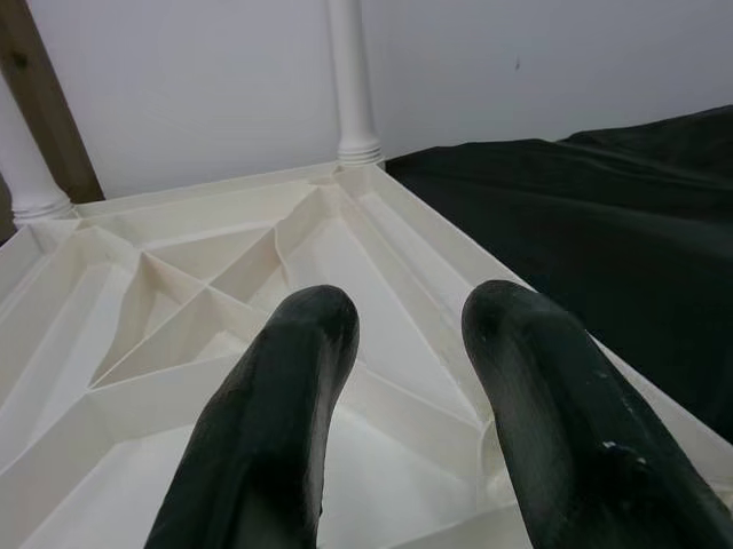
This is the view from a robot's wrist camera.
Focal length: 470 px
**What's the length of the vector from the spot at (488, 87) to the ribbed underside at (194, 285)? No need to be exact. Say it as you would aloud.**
forty-five centimetres

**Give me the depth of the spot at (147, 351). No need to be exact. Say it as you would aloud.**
twenty-three centimetres

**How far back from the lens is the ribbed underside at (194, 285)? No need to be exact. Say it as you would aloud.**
twenty-nine centimetres

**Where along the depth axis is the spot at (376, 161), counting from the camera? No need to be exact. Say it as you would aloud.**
fifty-two centimetres

